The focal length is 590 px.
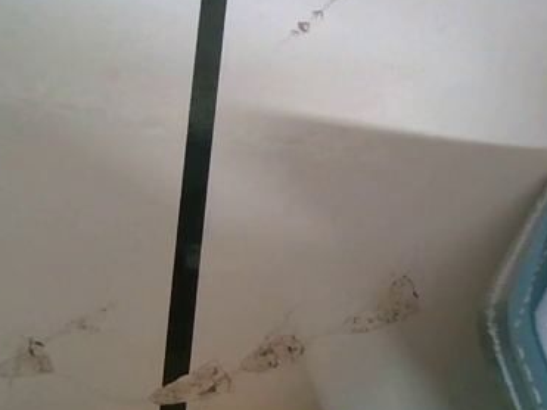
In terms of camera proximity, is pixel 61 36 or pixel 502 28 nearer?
pixel 61 36

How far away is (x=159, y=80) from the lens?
90 mm

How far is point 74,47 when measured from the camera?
8.7cm

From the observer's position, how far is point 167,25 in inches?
3.56

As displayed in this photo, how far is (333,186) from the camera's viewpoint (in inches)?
3.84

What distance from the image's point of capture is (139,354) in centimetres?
8.7

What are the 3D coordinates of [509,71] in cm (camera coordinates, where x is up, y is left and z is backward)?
(2.5, -4.5, -10.9)

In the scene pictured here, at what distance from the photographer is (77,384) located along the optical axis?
3.33 inches

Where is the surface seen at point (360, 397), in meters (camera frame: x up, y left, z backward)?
(-0.033, -0.015, -0.097)

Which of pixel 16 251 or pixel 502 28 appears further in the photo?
pixel 502 28

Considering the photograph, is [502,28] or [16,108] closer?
[16,108]

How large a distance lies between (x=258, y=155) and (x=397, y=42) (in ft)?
0.107

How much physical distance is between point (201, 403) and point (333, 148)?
4.6cm

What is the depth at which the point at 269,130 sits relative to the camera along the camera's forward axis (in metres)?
0.095

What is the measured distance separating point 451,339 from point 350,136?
0.041m

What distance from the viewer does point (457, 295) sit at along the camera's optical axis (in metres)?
0.104

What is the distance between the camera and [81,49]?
87 mm

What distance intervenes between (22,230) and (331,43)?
56mm

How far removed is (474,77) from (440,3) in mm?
15

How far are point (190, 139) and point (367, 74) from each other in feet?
0.106

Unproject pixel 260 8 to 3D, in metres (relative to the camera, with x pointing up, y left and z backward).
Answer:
(0.031, 0.002, -0.095)
